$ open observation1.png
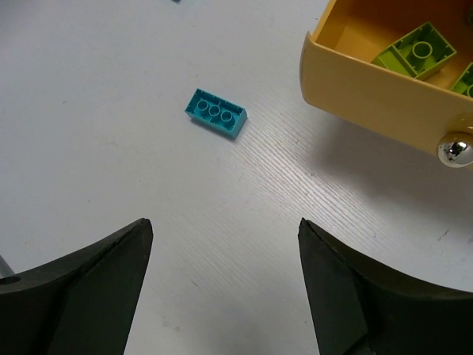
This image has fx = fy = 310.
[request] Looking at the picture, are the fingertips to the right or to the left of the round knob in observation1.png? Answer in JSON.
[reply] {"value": "left"}
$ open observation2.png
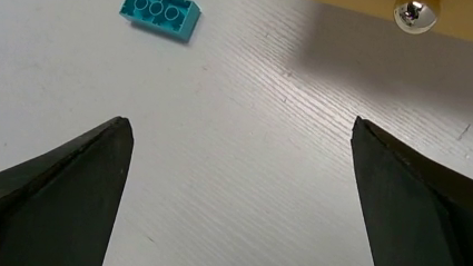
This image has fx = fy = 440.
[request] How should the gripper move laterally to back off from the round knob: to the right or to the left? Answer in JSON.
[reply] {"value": "left"}
